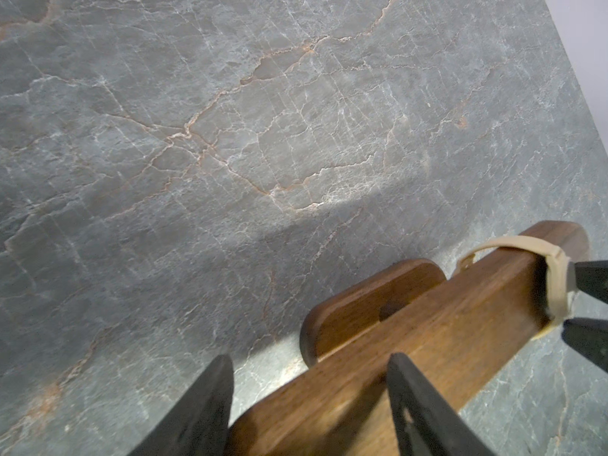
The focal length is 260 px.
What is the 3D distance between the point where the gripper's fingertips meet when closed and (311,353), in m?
0.075

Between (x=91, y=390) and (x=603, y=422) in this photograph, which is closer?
(x=91, y=390)

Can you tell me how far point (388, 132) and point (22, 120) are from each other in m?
0.251

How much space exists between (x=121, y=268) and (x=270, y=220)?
0.092 metres

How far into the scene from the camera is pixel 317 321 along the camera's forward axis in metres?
0.170

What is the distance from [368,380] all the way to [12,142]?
0.679 ft

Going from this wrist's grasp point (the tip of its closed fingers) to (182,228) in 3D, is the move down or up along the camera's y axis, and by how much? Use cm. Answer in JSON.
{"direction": "up", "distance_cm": 4.9}

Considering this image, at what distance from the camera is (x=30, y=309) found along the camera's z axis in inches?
5.10

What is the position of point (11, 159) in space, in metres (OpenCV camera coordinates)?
(-0.154, -0.034, 0.135)

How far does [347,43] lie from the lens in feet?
0.762

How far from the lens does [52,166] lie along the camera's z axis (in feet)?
0.463

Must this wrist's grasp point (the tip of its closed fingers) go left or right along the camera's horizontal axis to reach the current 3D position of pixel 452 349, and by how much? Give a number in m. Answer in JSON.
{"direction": "right", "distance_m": 0.065}

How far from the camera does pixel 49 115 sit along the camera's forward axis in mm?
144

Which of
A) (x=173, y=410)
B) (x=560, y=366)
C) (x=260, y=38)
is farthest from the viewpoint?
(x=560, y=366)

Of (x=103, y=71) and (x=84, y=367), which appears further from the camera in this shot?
(x=103, y=71)

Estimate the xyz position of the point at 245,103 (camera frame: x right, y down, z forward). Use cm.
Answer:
(-4.3, -8.5, 18.7)

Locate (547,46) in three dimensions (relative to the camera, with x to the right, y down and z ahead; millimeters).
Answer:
(369, -256, 380)

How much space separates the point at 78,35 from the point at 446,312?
25.0 centimetres

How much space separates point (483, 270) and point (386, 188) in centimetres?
10.8

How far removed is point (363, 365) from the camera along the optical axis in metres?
0.098

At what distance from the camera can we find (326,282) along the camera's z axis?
18.9 cm

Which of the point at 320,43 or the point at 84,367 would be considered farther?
the point at 320,43

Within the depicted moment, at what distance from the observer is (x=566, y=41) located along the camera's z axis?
404 mm

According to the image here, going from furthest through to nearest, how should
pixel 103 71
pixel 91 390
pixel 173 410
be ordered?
pixel 103 71 → pixel 91 390 → pixel 173 410

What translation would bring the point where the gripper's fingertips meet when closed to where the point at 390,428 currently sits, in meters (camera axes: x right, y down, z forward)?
(0.033, 0.024, 0.004)

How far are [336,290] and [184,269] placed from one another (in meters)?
0.105

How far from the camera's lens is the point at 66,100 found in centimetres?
14.8
